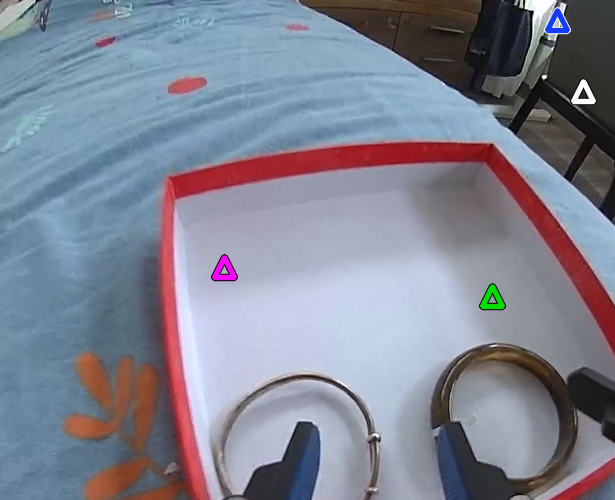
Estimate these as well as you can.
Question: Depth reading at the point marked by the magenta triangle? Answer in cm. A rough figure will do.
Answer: 21 centimeters

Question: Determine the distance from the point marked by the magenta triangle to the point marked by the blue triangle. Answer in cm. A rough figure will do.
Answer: 178 centimeters

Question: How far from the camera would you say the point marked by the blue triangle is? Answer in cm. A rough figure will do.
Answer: 122 centimeters

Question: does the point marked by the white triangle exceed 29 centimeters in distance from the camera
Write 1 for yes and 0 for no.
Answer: 1

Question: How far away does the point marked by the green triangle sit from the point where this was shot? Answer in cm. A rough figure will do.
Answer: 20 centimeters

